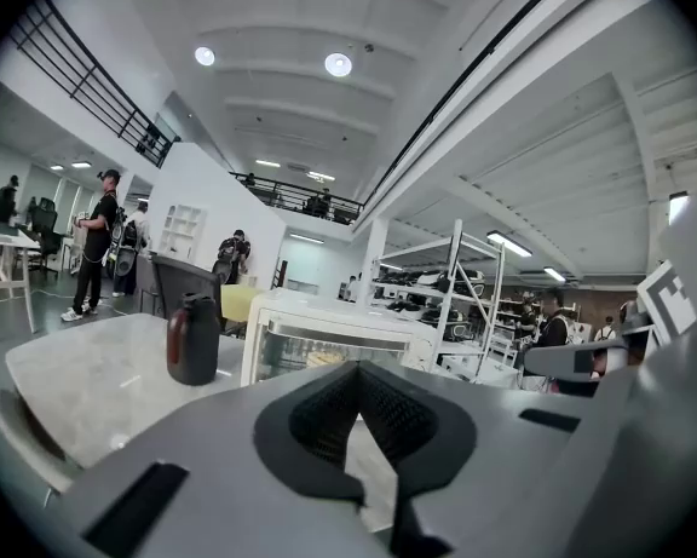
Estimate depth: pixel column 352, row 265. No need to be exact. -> Roughly 585 cm.
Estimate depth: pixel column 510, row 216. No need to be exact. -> Roughly 206 cm.
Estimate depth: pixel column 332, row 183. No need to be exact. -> Roughly 706 cm.
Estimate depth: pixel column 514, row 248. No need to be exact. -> Roughly 241 cm.
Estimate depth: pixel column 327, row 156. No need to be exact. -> Roughly 594 cm.
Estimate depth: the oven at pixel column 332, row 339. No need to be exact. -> Roughly 32 cm.
